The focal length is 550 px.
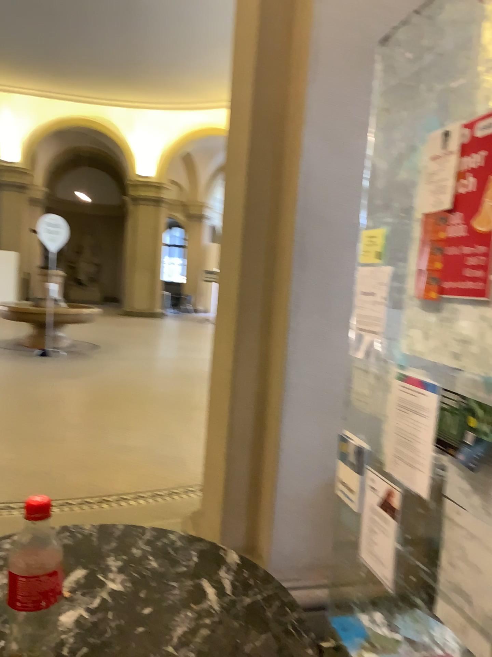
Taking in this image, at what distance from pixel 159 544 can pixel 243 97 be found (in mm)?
2148

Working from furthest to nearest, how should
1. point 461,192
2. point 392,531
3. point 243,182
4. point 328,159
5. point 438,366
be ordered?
point 243,182
point 328,159
point 392,531
point 438,366
point 461,192

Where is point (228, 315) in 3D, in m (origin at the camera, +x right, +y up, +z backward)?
(-0.08, 0.03, -2.62)

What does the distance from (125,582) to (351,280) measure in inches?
71.2

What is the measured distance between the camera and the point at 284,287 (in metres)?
2.43

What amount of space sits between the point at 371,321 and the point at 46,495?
9.76ft

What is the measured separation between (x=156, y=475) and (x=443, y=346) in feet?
10.7

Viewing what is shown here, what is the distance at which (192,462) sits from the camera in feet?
14.8

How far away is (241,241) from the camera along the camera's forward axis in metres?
2.54

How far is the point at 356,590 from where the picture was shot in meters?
2.46

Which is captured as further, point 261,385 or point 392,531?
point 261,385

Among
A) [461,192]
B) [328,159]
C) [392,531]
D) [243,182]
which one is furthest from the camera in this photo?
[243,182]

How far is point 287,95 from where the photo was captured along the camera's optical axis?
2.46m

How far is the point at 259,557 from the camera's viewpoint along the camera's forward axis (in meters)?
2.48

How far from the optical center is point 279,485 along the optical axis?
245cm

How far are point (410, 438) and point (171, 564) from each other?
80cm

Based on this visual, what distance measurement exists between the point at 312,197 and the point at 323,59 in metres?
0.58

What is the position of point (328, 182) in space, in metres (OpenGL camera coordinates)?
(0.36, 0.60, -2.37)

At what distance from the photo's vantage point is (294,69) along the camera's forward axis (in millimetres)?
2439

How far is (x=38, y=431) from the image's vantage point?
15.9ft

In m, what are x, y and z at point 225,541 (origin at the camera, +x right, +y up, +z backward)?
(-0.09, -1.07, -2.65)

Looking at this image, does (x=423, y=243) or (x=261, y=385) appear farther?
(x=261, y=385)

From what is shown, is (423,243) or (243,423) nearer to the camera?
(423,243)
